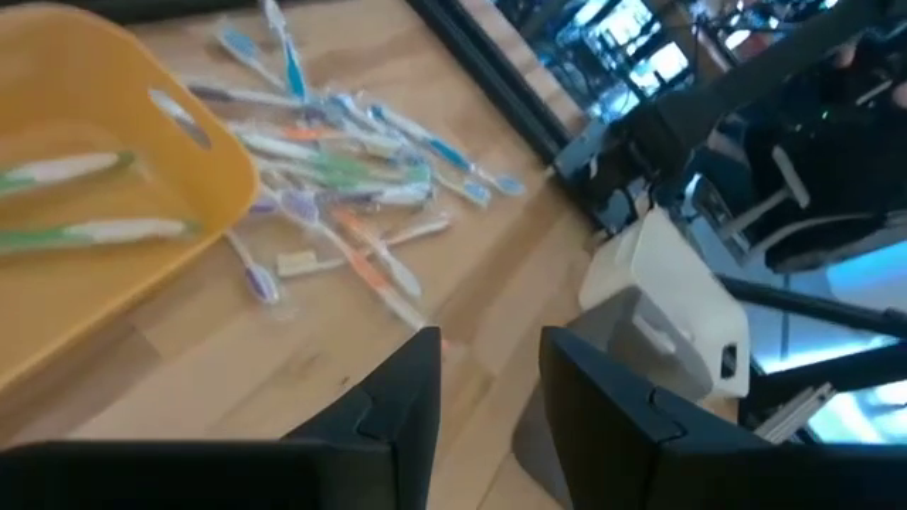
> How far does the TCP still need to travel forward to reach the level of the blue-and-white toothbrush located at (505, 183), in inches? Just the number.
17.0
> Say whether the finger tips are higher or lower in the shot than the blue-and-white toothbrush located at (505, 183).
lower
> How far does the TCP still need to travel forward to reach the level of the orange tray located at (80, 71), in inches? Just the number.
7.2
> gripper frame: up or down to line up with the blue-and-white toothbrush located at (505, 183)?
down
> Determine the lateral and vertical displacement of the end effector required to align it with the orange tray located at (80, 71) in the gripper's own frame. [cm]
left by 22.6 and up by 6.8
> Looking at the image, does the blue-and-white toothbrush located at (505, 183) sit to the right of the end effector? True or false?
true
